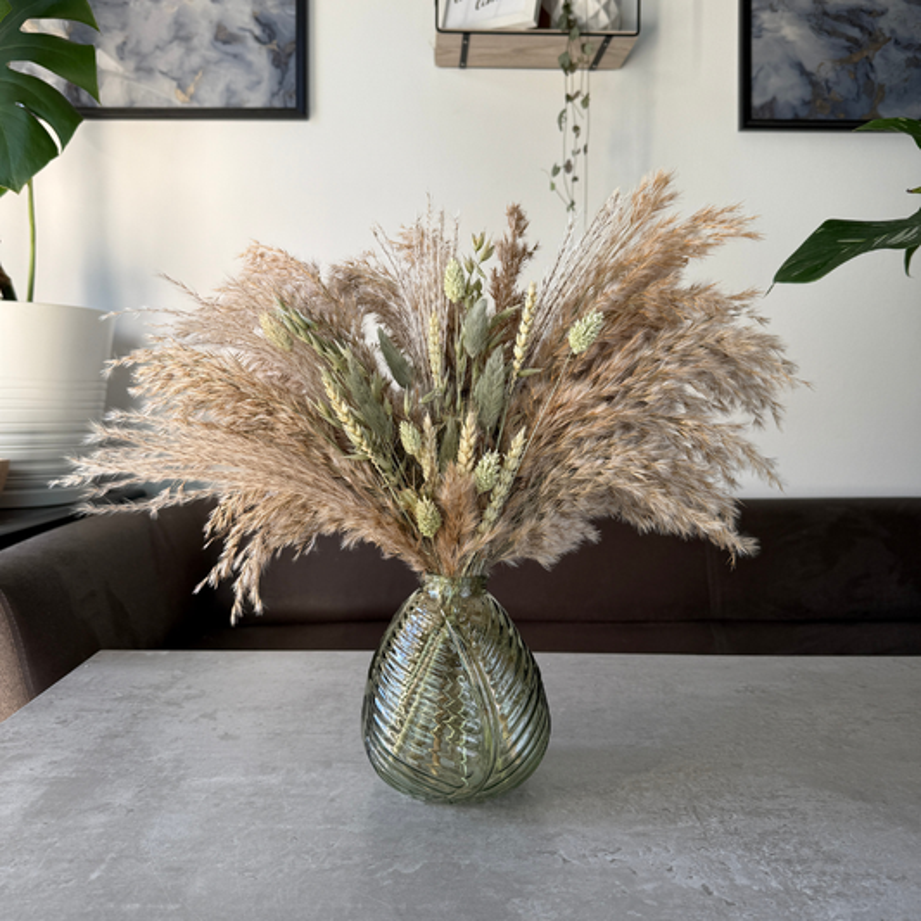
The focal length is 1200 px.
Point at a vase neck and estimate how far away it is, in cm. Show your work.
Location: (453, 584)
Opposite edges: (422, 584), (484, 586)
Size in pixels = √((484 - 422)² + (586 - 584)²) = 62 px
Physical size ≈ 5.2 cm
Depth = focal length × physical size / size in pixels = 1200 × 5.2 / 62 = 100.6 cm
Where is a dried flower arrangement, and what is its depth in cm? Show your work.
Location: (457, 396)
Opposite edges: (78, 463), (783, 360)
Size in pixels = √((783 - 78)² + (463 - 360)²) = 712 px
Physical size ≈ 58.3 cm
Depth = focal length × physical size / size in pixels = 1200 × 58.3 / 712 = 98.3 cm
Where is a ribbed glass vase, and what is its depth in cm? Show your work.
Location: (455, 697)
Opposite edges: (444, 578), (460, 800)
Size in pixels = √((460 - 444)² + (800 - 578)²) = 223 px
Physical size ≈ 18.3 cm
Depth = focal length × physical size / size in pixels = 1200 × 18.3 / 223 = 98.5 cm
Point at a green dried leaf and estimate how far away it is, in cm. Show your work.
Location: (491, 391)
Opposite edges: (486, 432), (496, 349)
Size in pixels = √((496 - 486)² + (432 - 349)²) = 84 px
Physical size ≈ 6.7 cm
Depth = focal length × physical size / size in pixels = 1200 × 6.7 / 84 = 95.7 cm
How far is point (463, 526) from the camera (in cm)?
96.0
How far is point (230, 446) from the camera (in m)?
0.959
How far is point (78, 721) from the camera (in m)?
1.177
